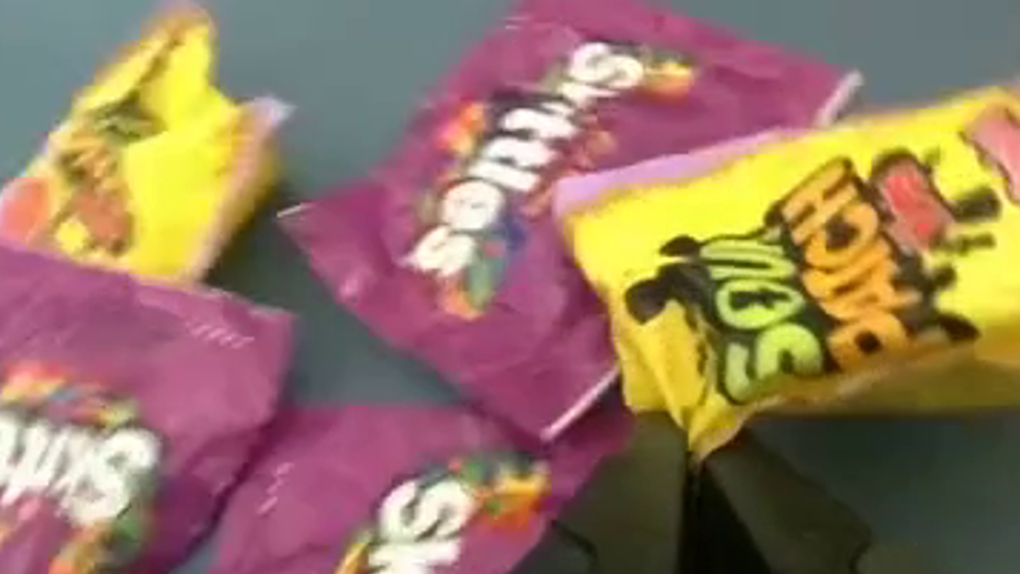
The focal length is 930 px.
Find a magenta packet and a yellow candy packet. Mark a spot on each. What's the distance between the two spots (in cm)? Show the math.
Magenta packet: at (601, 84), depth ≈ 16.5 cm
Yellow candy packet: at (950, 255), depth ≈ 9.6 cm
Offset across the image ≈ 4.9 cm
Depth offset = 16.5 - 9.6 = 6.9 cm
Straight-line distance = √(offset across the image² + depth offset²) = √(4.9² + 6.9²) = 8.5 cm
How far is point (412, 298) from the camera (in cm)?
14.9
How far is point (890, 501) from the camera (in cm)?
11.6
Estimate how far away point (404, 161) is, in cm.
16.6
